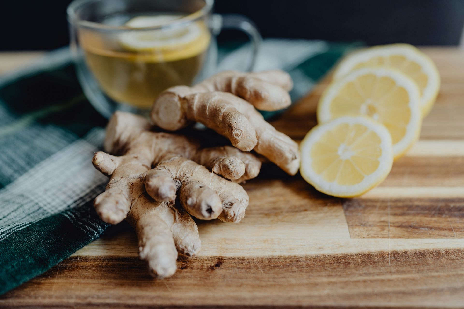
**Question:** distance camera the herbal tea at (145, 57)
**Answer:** Approximately 0.383 metres.

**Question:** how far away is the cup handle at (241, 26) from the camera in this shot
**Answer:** Approximately 0.429 metres.

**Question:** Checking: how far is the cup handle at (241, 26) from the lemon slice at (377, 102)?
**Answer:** Approximately 0.116 metres.

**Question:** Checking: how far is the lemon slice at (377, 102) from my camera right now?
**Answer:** Approximately 0.380 metres.

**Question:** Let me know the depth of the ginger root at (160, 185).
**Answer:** Approximately 0.300 metres.

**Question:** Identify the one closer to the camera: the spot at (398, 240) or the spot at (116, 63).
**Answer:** The spot at (398, 240).

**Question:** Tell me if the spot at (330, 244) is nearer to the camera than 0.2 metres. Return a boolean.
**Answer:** False

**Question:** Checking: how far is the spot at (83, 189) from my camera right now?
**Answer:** Approximately 0.353 metres.

